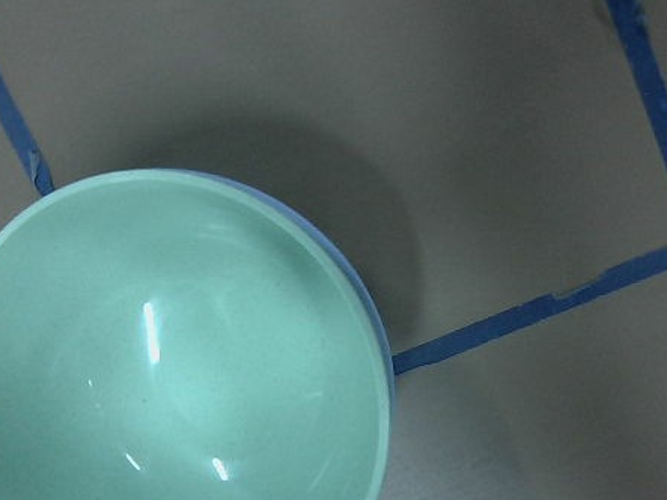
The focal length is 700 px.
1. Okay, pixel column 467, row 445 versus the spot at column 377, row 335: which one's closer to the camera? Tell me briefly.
Going with the spot at column 377, row 335.
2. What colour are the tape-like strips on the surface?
Dark blue
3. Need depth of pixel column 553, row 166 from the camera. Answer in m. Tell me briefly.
Depth: 0.280 m.
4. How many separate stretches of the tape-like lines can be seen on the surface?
Three separate stretches can be seen.
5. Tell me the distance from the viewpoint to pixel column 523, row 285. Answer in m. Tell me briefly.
Roughly 0.287 m.
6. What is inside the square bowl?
The bowl is round, and looks empty
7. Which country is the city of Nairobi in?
Nairobi is in Kenya.
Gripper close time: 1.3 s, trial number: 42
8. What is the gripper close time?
1.3 s
